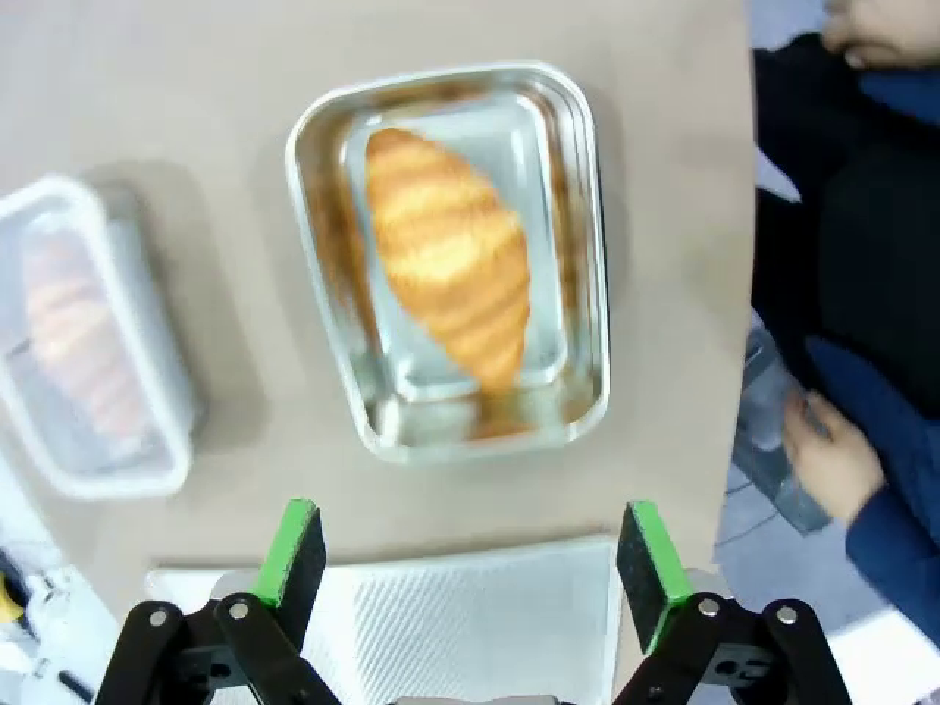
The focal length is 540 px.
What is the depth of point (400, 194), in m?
0.229
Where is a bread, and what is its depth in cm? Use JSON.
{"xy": [448, 238], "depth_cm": 23.0}
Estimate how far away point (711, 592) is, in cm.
9.5
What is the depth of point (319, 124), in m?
0.209
